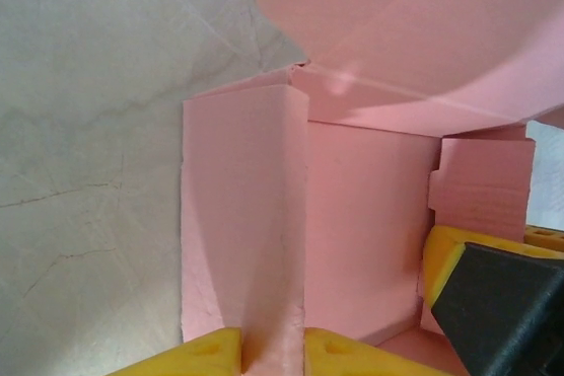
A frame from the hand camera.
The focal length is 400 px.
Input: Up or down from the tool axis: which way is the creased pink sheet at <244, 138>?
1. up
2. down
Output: 1.
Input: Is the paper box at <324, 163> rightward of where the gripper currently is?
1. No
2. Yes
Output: 2.
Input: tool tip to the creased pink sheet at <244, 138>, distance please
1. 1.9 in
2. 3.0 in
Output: 1.
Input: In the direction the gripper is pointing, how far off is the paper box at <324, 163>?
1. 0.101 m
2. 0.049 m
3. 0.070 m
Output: 3.
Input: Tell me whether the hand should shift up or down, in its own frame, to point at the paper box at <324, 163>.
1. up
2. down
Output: 1.
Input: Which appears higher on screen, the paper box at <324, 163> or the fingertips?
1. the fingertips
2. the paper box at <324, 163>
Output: 2.
